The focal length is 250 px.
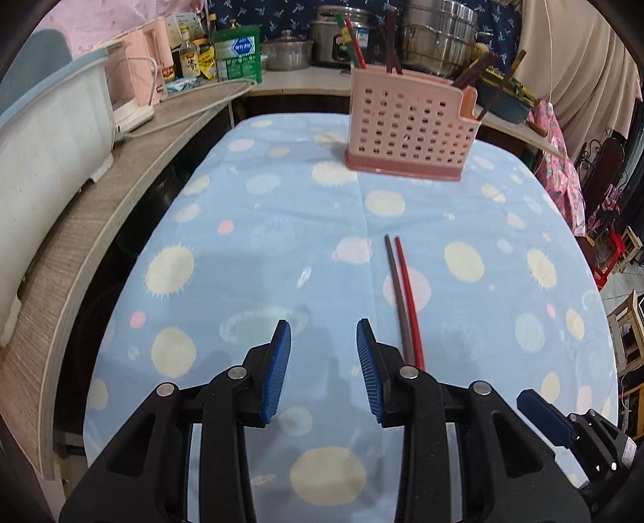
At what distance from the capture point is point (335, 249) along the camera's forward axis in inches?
9.66

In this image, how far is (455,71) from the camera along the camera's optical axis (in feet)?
1.860

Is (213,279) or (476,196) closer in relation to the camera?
(213,279)

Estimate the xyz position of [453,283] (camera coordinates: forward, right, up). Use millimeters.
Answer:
(223, 131, -22)

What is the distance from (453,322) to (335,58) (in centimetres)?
87.8

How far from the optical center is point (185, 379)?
164 millimetres

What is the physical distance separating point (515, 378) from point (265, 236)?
294mm

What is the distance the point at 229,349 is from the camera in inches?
7.22

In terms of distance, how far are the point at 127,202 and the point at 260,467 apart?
28.5cm

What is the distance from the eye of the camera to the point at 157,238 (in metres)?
0.252

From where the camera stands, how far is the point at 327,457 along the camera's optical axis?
0.136 metres

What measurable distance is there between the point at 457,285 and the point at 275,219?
0.206 metres

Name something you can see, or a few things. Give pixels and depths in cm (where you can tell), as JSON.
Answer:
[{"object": "tabletop", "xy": [249, 225], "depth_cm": 26.3}, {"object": "white tub", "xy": [48, 132]}, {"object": "pink basket", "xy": [408, 127], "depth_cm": 27.4}]

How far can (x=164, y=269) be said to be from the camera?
22.6 cm

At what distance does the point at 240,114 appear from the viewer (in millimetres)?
629

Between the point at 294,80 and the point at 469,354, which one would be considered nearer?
the point at 469,354

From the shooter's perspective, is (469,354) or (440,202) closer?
(469,354)

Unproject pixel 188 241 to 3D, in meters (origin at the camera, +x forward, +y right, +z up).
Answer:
(0.249, -0.151, 0.021)
